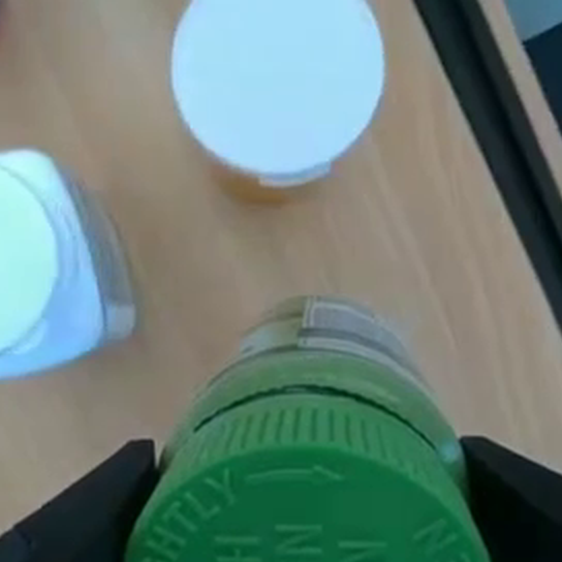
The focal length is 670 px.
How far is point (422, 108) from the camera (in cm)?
20.3
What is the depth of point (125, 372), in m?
0.211
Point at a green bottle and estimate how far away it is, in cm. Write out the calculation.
Location: (290, 554)
Edge pixels: (139, 518), (472, 518)
Size in pixels = 472 − 139 = 333 px
Actual size ≈ 3.7 cm
Distance = focal length × actual size / size in pixels = 670 × 3.7 / 333 = 7.4 cm
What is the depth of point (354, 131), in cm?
14.1
